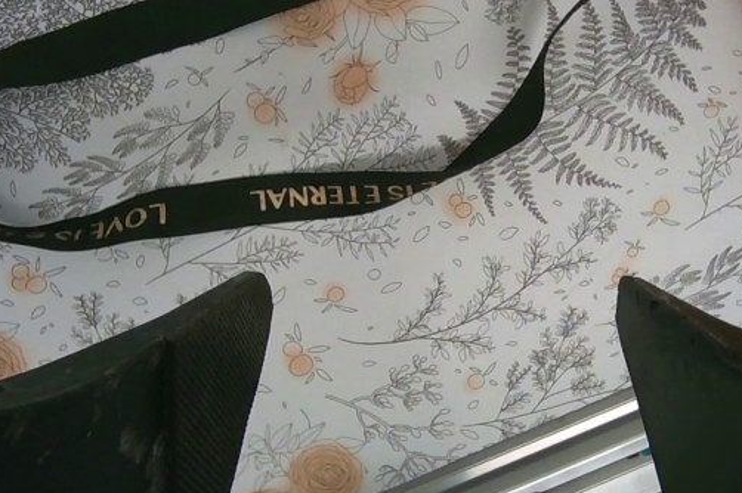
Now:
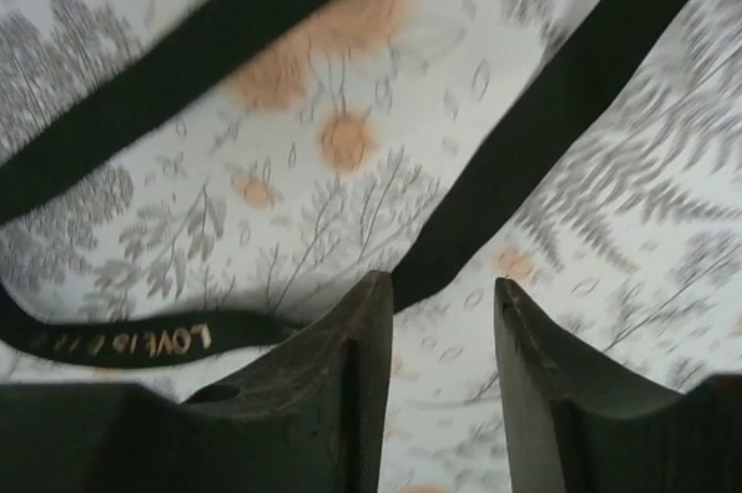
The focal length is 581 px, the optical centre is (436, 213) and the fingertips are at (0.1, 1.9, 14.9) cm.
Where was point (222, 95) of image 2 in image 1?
[266, 27]
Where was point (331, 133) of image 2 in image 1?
[344, 74]
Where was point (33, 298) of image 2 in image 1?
out of view
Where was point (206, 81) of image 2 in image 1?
[257, 14]
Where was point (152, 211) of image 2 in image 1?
[161, 114]
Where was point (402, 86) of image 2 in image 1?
[407, 50]
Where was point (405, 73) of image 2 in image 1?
[411, 41]
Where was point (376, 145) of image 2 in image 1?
[375, 90]
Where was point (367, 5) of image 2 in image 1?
out of view
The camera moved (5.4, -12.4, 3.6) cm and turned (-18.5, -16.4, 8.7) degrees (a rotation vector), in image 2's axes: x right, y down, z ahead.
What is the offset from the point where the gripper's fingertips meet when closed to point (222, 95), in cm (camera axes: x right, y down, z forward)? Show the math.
In image 1: (266, 27)
Lens distortion: small
Without the rotation = (266, 27) rotated by (18.5, 16.4, -8.7) degrees = (380, -175)
Disparity in y = -175 - 95 = -270 px
Pixels from centre = -175 - 213 = -388 px
Depth = (focal length * move down - pixels from centre * move ahead) / disparity = (581 * (-12.4) - (-388) * 3.6) / (-270) = (-7204.4 - (-1396.8)) / (-270) = -5807.6 / (-270) = 21.5 cm
Right of the camera = (x - centre x) * depth / focal length = (222 - 436) * 21.5 / 581 = -7.9 cm
Down from the camera = (y - centre y) * depth / focal length = (95 - 213) * 21.5 / 581 = -4.4 cm
Offset = (right, down, depth) - fingertips = (-7.9, -4.4, 21.5) - (0.1, 1.9, 14.9) = (-8.0, -6.3, 6.6) cm
If I closed now, would that point be between the fingertips? no
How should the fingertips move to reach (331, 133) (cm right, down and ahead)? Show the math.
In image 1: (344, 74)
Lens distortion: small
Without the rotation = (344, 74) rotated by (18.5, 16.4, -8.7) degrees = (473, -142)
Disparity in y = -142 - 133 = -275 px
Pixels from centre = -142 - 213 = -355 px
Depth = (focal length * move down - pixels from centre * move ahead) / disparity = (581 * (-12.4) - (-355) * 3.6) / (-275) = (-7204.4 - (-1278)) / (-275) = -5926.4 / (-275) = 21.6 cm
Right of the camera = (x - centre x) * depth / focal length = (331 - 436) * 21.6 / 581 = -3.9 cm
Down from the camera = (y - centre y) * depth / focal length = (133 - 213) * 21.6 / 581 = -3.0 cm
Offset = (right, down, depth) - fingertips = (-3.9, -3.0, 21.6) - (0.1, 1.9, 14.9) = (-4.0, -4.9, 6.7) cm
If I closed now, would that point be between the fingertips? no
